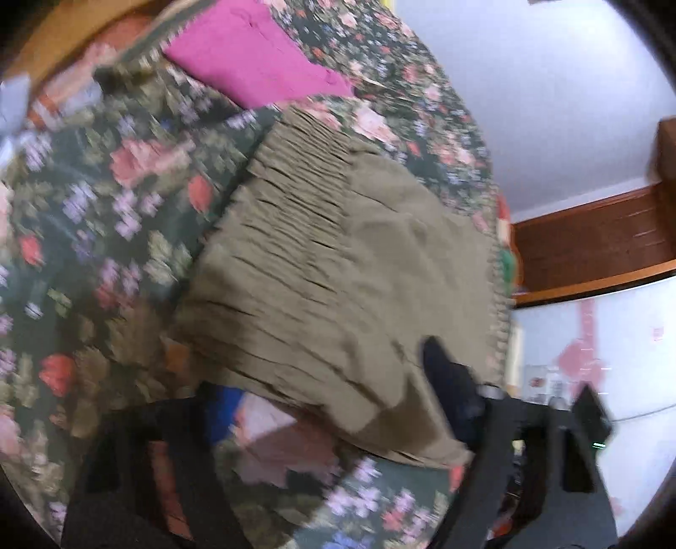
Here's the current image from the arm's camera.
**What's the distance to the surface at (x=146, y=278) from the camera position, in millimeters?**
The camera is 91 millimeters from the surface at (x=146, y=278).

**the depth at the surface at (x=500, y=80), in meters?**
Roughly 0.940 meters.

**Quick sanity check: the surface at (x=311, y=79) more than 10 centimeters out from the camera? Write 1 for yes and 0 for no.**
1

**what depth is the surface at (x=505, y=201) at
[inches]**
Estimated at 75.1 inches.

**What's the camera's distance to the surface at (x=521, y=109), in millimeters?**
I'd estimate 1061 millimeters.

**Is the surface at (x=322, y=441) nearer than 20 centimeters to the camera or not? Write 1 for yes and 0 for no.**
1

